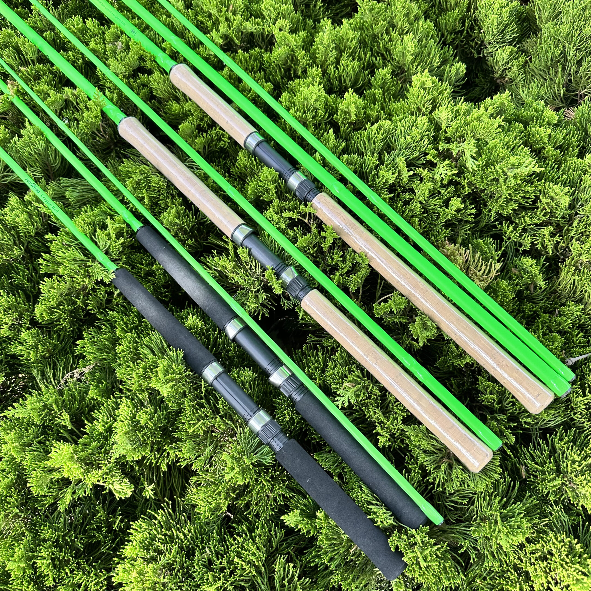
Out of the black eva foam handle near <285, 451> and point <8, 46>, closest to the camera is the black eva foam handle near <285, 451>.
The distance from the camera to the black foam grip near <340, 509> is 0.693 metres.
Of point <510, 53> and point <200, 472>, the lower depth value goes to point <200, 472>.
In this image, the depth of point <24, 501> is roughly 0.770 metres.
